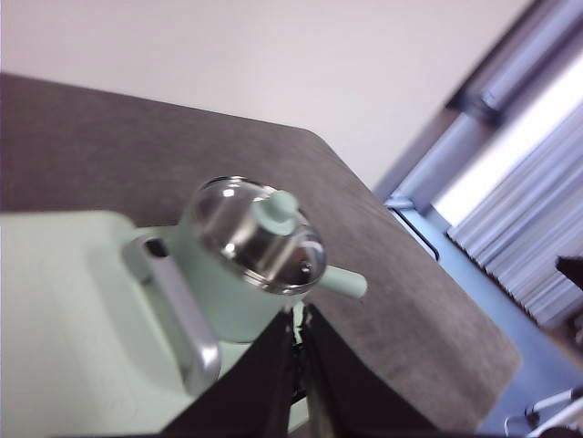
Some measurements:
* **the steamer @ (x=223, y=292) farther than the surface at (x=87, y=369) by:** 9.1cm
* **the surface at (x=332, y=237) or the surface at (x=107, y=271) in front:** the surface at (x=107, y=271)
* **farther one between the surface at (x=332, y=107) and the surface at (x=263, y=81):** the surface at (x=332, y=107)
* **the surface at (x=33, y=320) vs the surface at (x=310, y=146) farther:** the surface at (x=310, y=146)
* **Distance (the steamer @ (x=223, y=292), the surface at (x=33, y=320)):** 14.7cm
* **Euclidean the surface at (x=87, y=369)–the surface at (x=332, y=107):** 100.2cm
